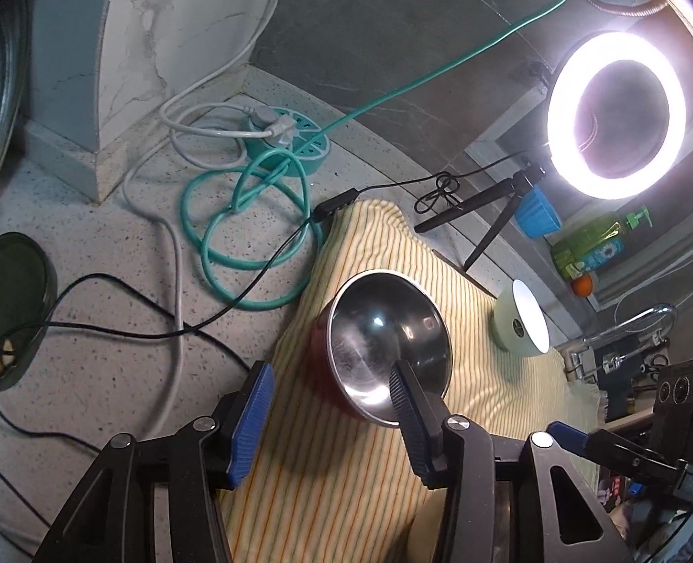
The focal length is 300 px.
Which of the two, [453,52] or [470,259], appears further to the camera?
[470,259]

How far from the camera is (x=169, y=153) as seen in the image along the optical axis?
262 mm

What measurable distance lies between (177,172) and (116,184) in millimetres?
68

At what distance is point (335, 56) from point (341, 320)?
368 mm

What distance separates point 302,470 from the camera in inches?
6.85

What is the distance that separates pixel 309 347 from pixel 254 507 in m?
0.126

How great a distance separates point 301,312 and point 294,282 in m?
0.046

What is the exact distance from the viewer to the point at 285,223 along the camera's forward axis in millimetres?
304

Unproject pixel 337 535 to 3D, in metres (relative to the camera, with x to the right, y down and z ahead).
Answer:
(-0.004, 0.191, 0.160)

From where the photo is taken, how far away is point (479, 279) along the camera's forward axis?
1.576 ft

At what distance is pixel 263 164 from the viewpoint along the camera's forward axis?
0.311m

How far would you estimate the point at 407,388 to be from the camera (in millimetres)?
97

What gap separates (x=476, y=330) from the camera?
0.348 metres

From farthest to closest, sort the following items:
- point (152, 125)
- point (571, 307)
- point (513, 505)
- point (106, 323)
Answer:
point (571, 307) → point (152, 125) → point (106, 323) → point (513, 505)

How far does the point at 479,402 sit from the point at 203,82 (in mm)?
503

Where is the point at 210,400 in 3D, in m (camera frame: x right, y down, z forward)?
(-0.101, 0.089, 0.190)

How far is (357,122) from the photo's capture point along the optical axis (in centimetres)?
40.4

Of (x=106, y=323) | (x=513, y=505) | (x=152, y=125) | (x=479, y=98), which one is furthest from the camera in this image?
(x=479, y=98)

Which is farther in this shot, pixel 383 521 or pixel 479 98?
pixel 479 98

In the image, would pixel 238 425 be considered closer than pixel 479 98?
Yes

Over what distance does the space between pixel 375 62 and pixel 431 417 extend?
1.398 ft

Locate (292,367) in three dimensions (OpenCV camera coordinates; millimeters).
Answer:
(-39, 62, 205)

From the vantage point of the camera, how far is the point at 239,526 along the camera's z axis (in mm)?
131
